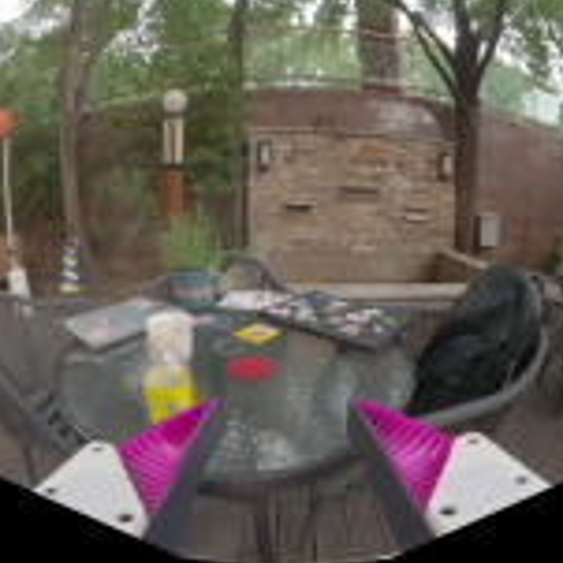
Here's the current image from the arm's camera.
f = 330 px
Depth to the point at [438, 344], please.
0.78 m

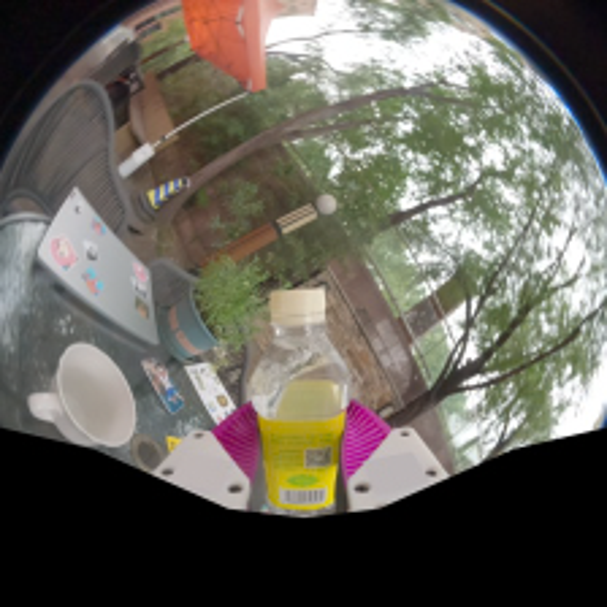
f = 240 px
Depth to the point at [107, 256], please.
0.31 m

